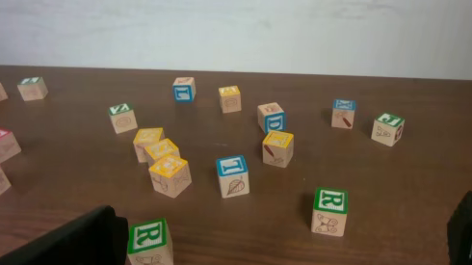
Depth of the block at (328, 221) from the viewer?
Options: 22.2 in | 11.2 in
11.2 in
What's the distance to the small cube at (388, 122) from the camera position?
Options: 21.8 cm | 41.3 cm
41.3 cm
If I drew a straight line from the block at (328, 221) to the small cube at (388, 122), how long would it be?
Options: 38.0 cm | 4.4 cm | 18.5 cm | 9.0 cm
18.5 cm
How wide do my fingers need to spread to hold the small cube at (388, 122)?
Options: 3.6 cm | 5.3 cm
3.6 cm
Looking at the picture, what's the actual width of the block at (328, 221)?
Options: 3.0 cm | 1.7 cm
3.0 cm
